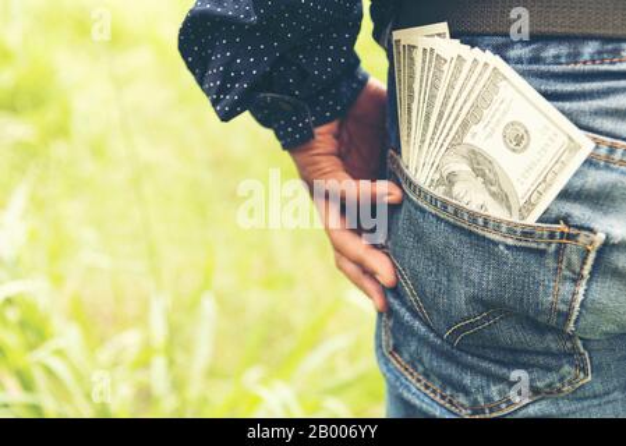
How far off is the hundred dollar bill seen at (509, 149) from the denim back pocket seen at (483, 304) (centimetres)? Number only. 7.9
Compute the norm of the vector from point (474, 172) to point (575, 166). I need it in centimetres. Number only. 5.4
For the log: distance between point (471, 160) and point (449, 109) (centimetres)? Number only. 2.8
